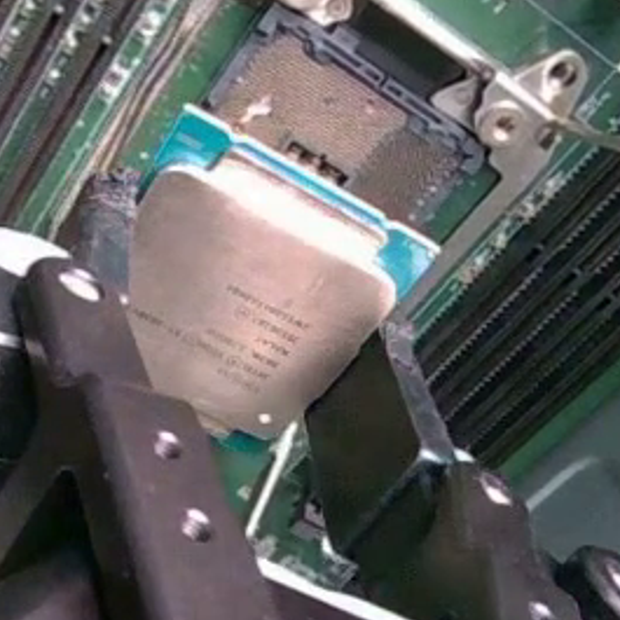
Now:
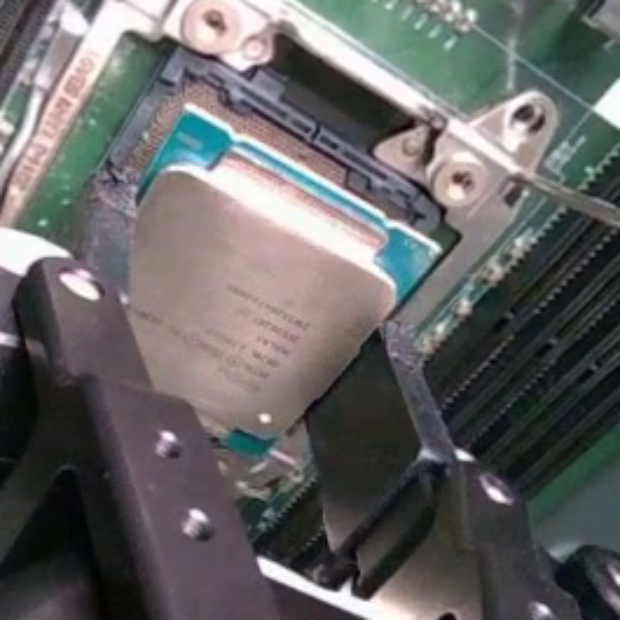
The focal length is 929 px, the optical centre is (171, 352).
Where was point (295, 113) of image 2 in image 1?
[367, 63]
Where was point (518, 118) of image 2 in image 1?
[553, 74]
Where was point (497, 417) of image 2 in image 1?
[524, 343]
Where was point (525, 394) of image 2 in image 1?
[550, 321]
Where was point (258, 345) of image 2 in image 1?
moved
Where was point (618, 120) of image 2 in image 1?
out of view
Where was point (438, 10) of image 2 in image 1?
out of view
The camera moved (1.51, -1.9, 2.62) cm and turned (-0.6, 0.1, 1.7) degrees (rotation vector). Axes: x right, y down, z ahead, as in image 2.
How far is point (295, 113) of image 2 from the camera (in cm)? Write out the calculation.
In image 1: (367, 63)
Lens distortion: small
Corrected for the turn = (367, 63) rotated by (0.6, -0.1, -1.7) degrees = (357, 47)
Disparity in y = 47 − 113 = -66 px
Pixels from centre = 47 − 352 = -305 px
Depth = (focal length × move down − pixels from centre × move ahead) / disparity = (929 × (-1.9) − (-305) × 2.62) / (-66) = (-1765.1 − (-799.1)) / (-66) = -966 / (-66) = 14.6 cm
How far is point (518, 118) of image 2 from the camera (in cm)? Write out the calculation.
In image 1: (553, 74)
Lens distortion: small
Corrected for the turn = (553, 74) rotated by (0.6, -0.1, -1.7) degrees = (544, 52)
Disparity in y = 52 − 118 = -66 px
Pixels from centre = 52 − 352 = -300 px
Depth = (focal length × move down − pixels from centre × move ahead) / disparity = (929 × (-1.9) − (-300) × 2.62) / (-66) = (-1765.1 − (-786)) / (-66) = -979.1 / (-66) = 14.8 cm
